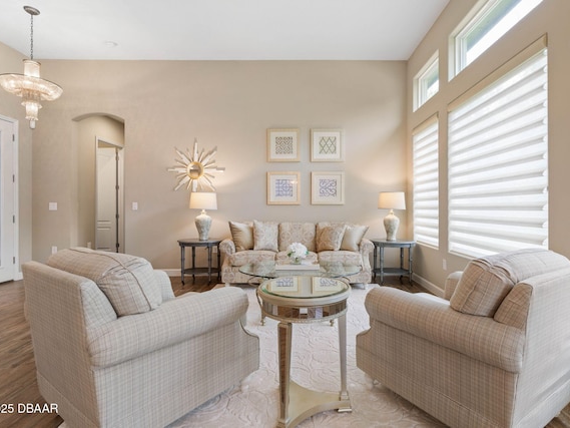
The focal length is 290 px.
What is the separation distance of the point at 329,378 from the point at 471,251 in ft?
6.55

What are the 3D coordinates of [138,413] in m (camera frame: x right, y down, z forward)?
(-0.61, 0.84, 1.25)

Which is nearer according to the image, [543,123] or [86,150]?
[543,123]

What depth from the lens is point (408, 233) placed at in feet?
14.5

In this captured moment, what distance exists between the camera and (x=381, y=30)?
370cm

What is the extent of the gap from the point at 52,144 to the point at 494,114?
5.90 m

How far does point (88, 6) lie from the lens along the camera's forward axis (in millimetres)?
3381

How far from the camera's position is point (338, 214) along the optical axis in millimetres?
4540

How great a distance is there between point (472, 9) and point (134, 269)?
3.68 metres

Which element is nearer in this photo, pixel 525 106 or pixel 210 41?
pixel 525 106

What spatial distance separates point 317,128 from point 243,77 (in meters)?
1.41

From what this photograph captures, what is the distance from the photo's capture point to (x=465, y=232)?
2.87 m

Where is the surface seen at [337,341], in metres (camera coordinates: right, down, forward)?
(0.43, 1.04, 2.35)

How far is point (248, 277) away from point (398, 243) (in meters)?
2.03

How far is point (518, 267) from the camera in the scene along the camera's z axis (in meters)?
1.20

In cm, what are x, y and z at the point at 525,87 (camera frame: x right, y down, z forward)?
(182, -96, 211)

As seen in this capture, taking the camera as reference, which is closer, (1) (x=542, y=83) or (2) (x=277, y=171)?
(1) (x=542, y=83)

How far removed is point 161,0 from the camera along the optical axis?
10.7ft

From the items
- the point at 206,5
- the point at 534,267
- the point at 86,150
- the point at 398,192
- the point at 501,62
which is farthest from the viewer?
the point at 86,150

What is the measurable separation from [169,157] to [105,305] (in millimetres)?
3829

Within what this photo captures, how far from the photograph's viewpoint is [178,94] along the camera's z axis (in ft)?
15.3

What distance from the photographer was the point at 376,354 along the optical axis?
158cm

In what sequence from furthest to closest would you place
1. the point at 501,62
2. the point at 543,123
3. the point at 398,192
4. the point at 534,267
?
the point at 398,192, the point at 501,62, the point at 543,123, the point at 534,267
